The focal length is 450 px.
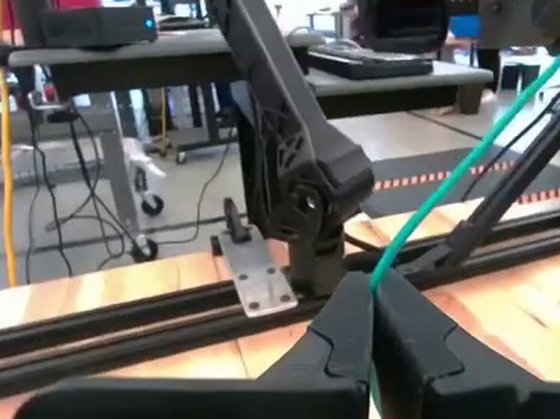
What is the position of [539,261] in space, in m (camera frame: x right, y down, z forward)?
(0.307, 0.062, 0.500)

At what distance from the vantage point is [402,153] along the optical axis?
322.8 cm

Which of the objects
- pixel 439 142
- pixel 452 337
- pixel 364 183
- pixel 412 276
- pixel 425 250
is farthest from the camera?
pixel 439 142

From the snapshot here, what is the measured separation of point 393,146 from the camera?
11.132ft

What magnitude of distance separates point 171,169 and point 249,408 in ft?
11.105

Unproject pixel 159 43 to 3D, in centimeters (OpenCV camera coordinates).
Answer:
(-18.1, -25.2, 70.5)

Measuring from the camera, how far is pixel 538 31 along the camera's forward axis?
0.168m

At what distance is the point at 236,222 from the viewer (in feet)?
1.870

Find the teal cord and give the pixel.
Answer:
(384, 267)

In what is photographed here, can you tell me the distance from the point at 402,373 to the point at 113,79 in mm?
722

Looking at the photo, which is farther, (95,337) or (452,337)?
(95,337)

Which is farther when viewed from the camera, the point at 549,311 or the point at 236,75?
the point at 236,75

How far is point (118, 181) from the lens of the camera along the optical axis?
1.955 m

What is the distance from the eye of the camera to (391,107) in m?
0.795

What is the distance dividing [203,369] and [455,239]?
0.283 metres

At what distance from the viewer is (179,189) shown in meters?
2.938

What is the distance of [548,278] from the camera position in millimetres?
466

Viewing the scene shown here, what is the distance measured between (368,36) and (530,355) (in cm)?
31.0
